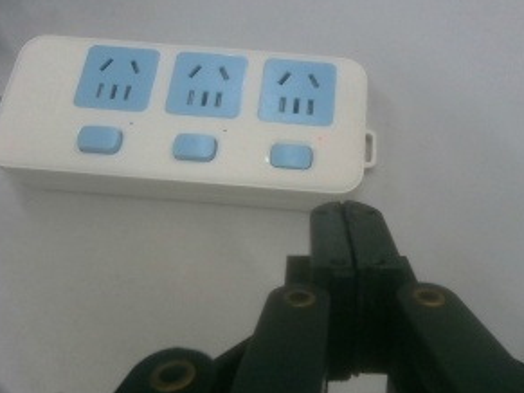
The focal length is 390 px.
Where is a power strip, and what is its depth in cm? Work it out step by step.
Location: (195, 123)
Edge pixels: (178, 197), (189, 48)
Size in pixels = √((189 − 178)² + (197 − 48)²) = 149 px
Physical size ≈ 7.1 cm
Depth = focal length × physical size / size in pixels = 390 × 7.1 / 149 = 18.6 cm
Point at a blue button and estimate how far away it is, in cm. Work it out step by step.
Location: (99, 139)
Edge pixels: (78, 140), (121, 140)
Size in pixels = 121 − 78 = 43 px
Physical size ≈ 1.8 cm
Depth = focal length × physical size / size in pixels = 390 × 1.8 / 43 = 16.3 cm
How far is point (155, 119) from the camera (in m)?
0.174
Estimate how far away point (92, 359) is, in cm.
17.0
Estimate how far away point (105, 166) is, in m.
0.167
